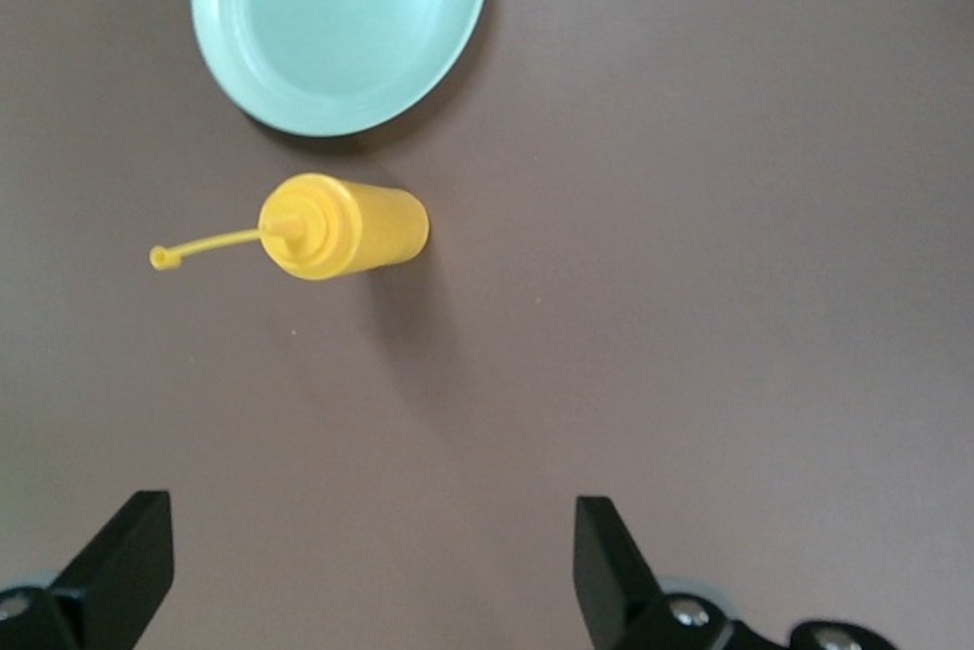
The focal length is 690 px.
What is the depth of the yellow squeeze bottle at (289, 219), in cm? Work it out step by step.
Real size ≈ 4.1 cm
Edge pixels: (289, 180), (289, 273)
Size in pixels = 273 − 180 = 93 px
Depth = focal length × real size ÷ size in pixels = 690 × 4.1 ÷ 93 = 30.4 cm
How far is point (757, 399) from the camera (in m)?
0.385
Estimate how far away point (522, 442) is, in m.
0.420
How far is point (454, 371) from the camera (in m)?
0.432
